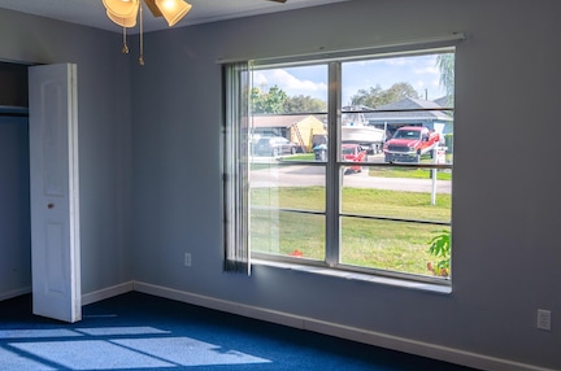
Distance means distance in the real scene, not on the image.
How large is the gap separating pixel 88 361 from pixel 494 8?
3.48 metres

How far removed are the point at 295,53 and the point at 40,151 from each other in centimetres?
226

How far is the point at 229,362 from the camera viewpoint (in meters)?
3.49

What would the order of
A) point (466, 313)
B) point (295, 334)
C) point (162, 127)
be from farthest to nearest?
1. point (162, 127)
2. point (295, 334)
3. point (466, 313)

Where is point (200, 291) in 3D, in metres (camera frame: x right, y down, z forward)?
(-0.71, 0.94, 4.70)

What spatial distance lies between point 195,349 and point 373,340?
1.26 metres

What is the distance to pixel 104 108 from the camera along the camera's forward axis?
4897 millimetres

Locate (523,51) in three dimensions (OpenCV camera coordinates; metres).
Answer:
(1.48, -0.82, 3.02)

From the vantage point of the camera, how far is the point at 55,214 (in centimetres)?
434

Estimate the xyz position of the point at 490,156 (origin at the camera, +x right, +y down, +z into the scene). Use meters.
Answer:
(1.33, -0.18, 3.18)

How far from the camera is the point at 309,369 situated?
3.38 metres

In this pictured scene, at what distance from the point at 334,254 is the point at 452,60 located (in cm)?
169

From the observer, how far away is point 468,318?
3.34 metres

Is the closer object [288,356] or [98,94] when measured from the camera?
[288,356]

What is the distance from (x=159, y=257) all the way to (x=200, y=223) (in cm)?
66

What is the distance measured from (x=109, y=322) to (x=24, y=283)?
1.26m

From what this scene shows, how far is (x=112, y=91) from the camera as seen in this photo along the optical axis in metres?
4.95

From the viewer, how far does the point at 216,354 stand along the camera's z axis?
3623mm

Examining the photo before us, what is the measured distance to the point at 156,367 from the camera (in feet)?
11.3

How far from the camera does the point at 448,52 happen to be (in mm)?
3353

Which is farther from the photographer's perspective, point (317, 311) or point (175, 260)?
point (175, 260)

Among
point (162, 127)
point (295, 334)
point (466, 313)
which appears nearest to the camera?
point (466, 313)
